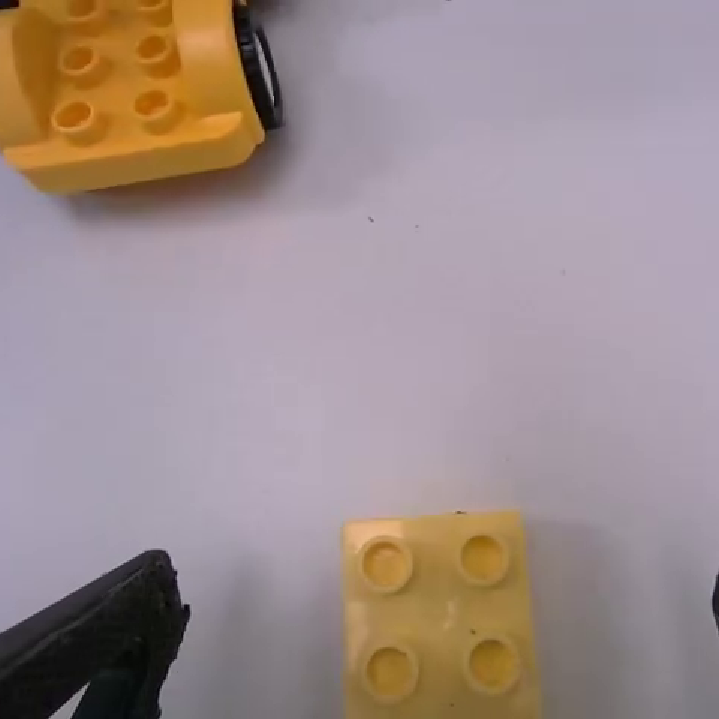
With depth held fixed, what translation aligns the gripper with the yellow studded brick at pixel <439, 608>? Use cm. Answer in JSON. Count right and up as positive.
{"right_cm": -0.1, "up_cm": -0.5}
